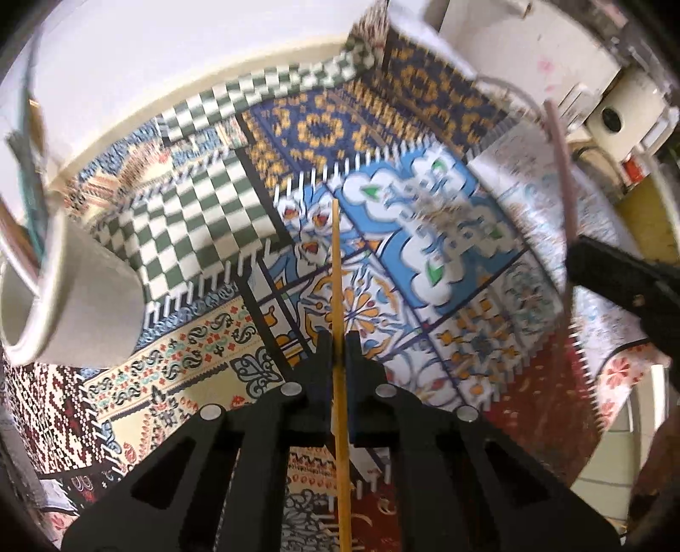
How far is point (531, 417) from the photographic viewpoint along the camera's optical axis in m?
0.139

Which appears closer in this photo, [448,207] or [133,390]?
[133,390]

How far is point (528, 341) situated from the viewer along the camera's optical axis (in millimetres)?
160

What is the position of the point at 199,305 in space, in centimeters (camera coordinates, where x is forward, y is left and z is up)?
(14.9, 8.9, -2.0)

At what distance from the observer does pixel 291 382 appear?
0.086 m

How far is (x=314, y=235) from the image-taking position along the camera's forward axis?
17.1 cm

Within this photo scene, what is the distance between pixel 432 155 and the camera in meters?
0.211

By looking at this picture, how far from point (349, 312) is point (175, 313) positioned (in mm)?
114

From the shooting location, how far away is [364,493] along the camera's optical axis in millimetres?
119

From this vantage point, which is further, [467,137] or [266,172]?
[467,137]

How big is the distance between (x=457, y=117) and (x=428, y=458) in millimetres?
260

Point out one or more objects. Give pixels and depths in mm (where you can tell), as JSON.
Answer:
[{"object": "white cup", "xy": [89, 306]}, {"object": "patterned tablecloth", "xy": [446, 272], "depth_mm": 170}, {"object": "pale yellow chopstick", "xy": [337, 263], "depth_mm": 147}]

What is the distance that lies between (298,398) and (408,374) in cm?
9.1

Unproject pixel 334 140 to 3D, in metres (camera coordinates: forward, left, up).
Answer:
(0.204, 0.005, 0.115)

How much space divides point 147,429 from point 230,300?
113 mm

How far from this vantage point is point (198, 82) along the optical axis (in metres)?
0.184

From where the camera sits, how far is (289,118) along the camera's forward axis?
21.0cm

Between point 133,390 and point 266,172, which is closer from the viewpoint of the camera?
point 133,390
